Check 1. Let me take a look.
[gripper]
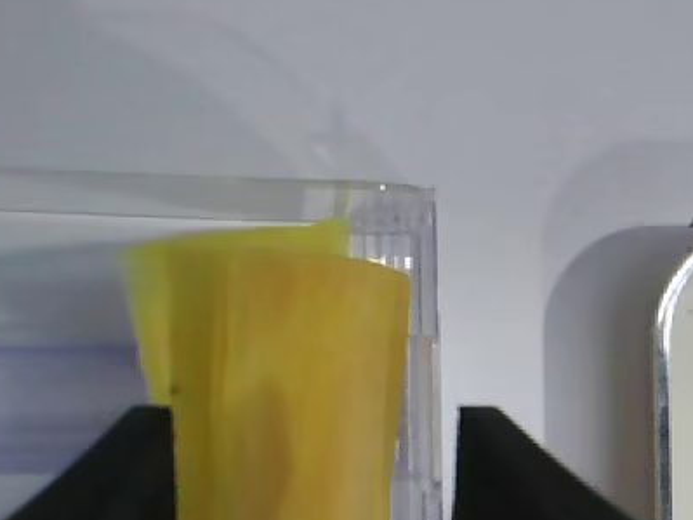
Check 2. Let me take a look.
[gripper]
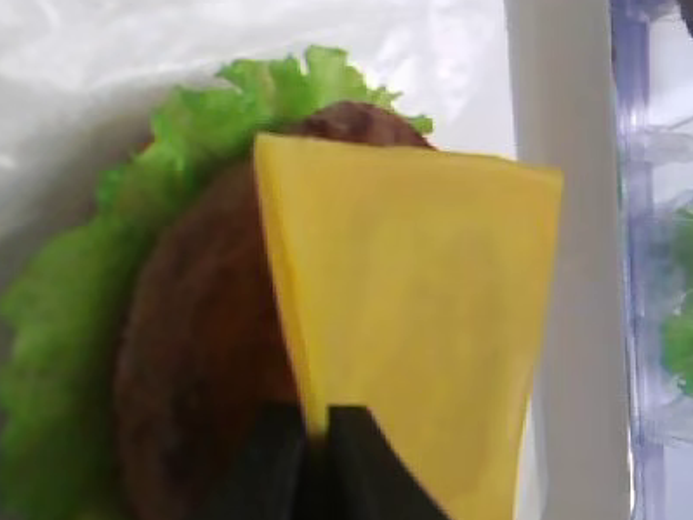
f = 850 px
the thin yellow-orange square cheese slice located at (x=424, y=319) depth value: 15.3cm
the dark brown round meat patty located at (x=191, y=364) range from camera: 12.4cm
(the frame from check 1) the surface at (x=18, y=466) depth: 23.2cm
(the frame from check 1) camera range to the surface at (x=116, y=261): 23.6cm
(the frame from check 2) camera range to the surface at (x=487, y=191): 16.3cm
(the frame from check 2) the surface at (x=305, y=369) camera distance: 12.6cm
